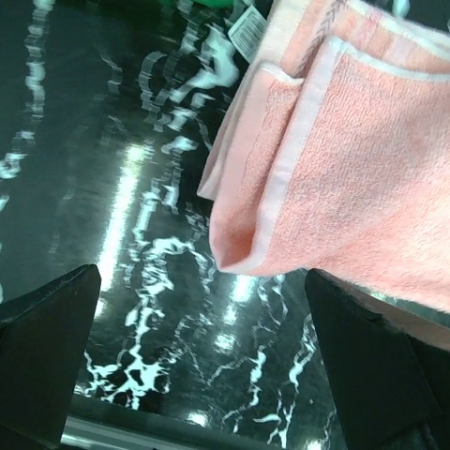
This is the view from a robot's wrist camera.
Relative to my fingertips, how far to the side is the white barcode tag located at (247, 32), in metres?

Right 0.028 metres

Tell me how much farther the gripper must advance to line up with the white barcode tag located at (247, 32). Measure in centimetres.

18.6 centimetres

